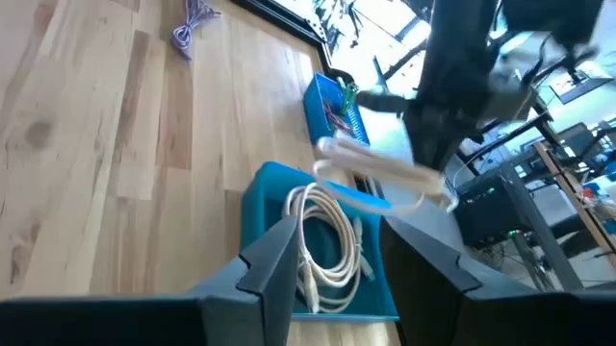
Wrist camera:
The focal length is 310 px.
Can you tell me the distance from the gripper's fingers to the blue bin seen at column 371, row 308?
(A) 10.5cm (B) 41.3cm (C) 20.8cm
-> (B)
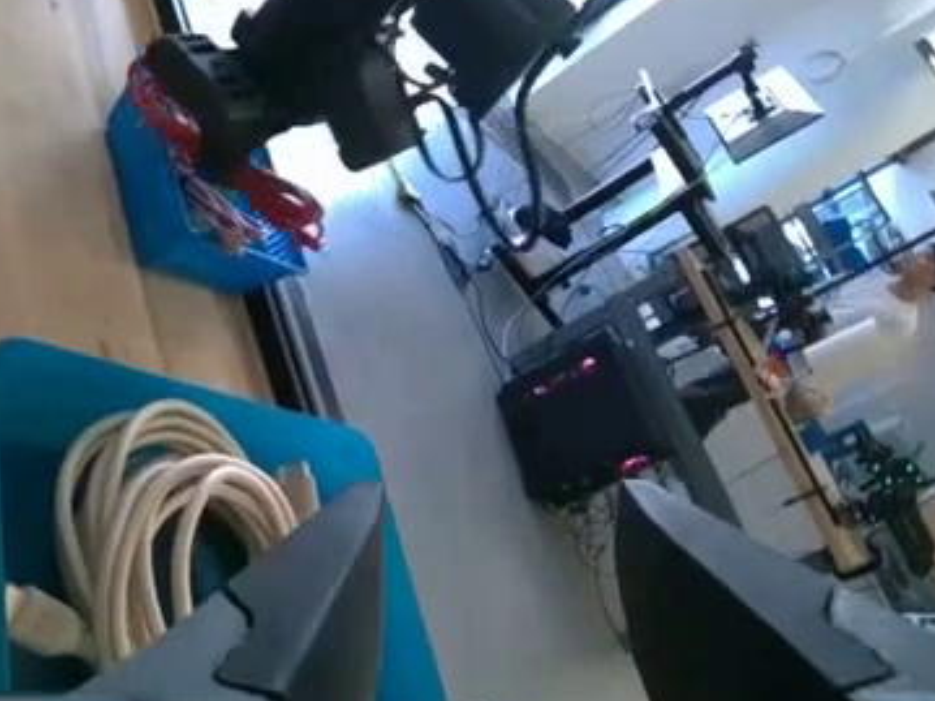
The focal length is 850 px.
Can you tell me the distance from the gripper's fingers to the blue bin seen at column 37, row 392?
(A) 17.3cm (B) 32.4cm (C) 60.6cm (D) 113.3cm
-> (B)
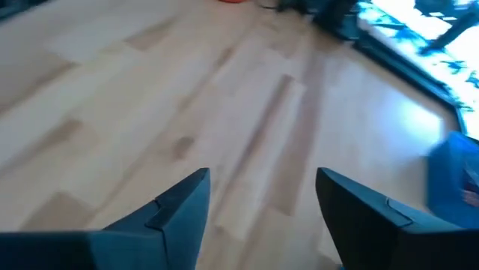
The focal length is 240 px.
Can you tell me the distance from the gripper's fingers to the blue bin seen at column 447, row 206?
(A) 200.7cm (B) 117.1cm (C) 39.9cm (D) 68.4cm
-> (C)
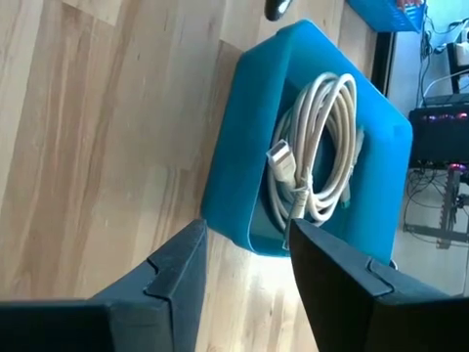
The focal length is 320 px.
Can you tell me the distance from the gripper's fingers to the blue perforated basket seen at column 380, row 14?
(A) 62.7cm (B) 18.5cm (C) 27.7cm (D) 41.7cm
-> (D)
